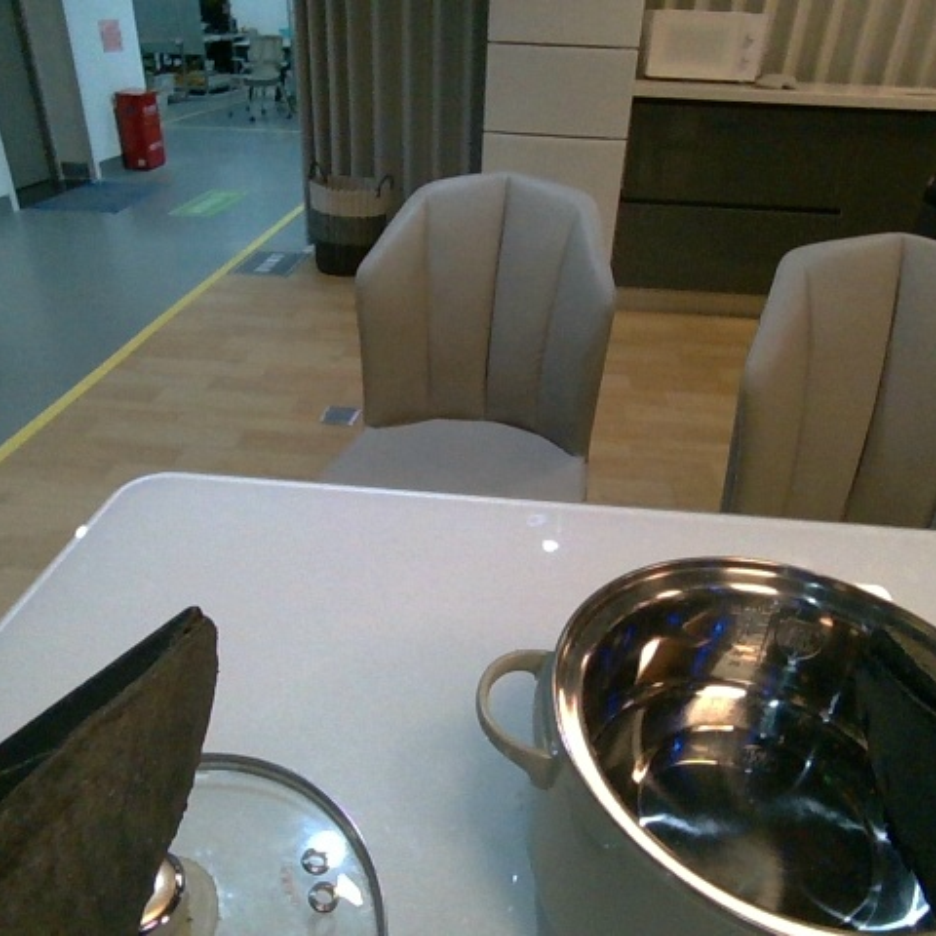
I need to move sideways to line up with the pot at (708, 804), and the move is 13 cm to the right.
Per the wrist feed, pointing the jaws at the pot at (708, 804) needs a move down.
The remaining forward travel before the fingers are even with the pot at (708, 804) is 22 cm.
